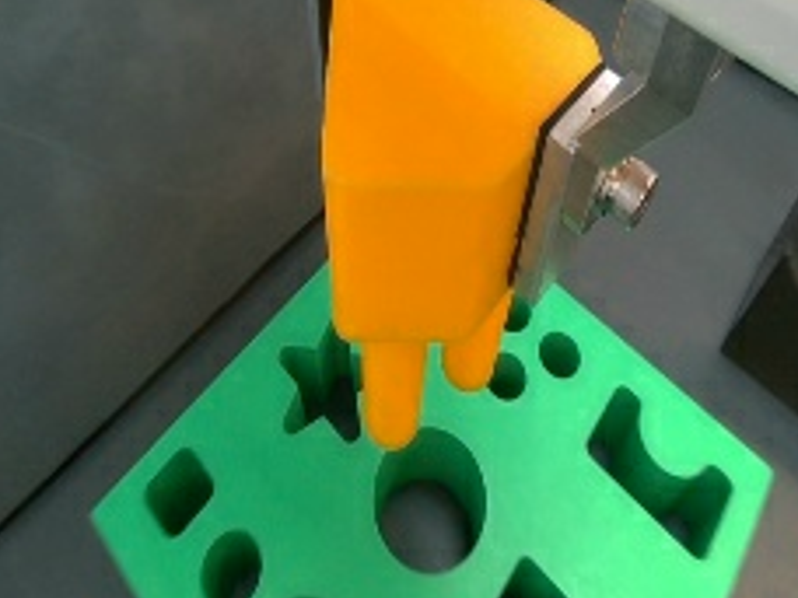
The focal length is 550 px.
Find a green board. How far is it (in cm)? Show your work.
Pixel: (610, 519)
Endpoints: (110, 493), (764, 493)
Size in pixels = 764 - 110 = 654 px
Actual size ~ 30.5 cm
Depth = focal length * actual size / size in pixels = 550 * 30.5 / 654 = 25.6 cm
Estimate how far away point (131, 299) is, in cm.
32.0
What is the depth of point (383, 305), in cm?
12.1
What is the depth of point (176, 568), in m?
0.237
